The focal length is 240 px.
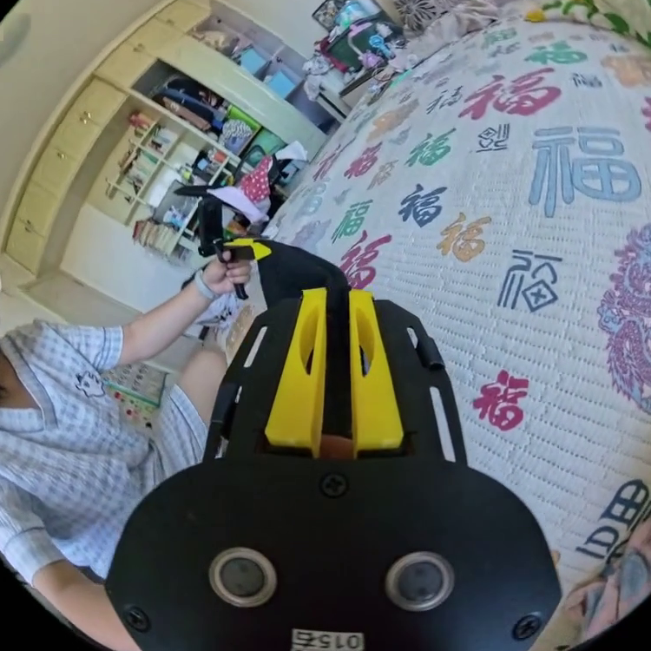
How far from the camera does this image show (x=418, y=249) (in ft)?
0.921

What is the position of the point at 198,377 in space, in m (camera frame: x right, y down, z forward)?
(-0.365, 0.154, 0.646)

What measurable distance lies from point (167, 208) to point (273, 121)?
1430 mm

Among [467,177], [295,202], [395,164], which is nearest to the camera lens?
[467,177]

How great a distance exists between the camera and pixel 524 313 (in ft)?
0.537

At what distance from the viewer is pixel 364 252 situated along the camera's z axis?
0.361 meters

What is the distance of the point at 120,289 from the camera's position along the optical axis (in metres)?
2.256

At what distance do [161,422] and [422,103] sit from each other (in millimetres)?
1063

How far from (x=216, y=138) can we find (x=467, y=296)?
8.748ft

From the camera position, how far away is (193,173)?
1984 mm

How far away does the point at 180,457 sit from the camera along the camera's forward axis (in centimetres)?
47.1

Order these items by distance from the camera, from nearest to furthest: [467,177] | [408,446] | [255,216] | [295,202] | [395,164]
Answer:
1. [408,446]
2. [467,177]
3. [395,164]
4. [295,202]
5. [255,216]

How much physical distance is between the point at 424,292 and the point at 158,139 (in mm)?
3065

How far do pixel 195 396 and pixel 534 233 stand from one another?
760 millimetres

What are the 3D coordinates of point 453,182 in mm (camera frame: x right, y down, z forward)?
(176, -192, 268)

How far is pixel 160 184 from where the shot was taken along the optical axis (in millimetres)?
1991

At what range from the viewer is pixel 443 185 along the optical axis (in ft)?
0.924

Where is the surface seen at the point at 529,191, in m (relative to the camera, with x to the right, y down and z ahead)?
(0.220, -0.138, 0.177)

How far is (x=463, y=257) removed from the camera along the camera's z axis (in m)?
0.228

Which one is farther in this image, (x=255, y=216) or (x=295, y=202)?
(x=255, y=216)

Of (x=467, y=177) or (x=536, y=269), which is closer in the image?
(x=536, y=269)

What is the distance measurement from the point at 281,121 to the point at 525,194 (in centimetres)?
260.6
